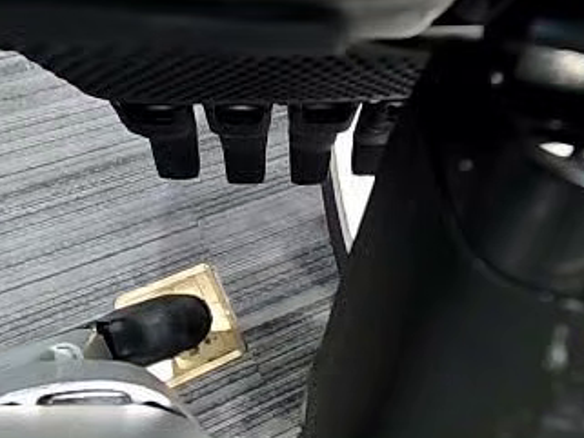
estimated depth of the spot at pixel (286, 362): 61.4 centimetres.
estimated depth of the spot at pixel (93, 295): 59.5 centimetres.
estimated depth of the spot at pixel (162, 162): 16.4 centimetres.
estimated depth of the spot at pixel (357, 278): 6.3 centimetres.
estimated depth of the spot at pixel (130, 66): 7.9 centimetres.
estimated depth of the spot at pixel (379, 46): 6.8 centimetres.
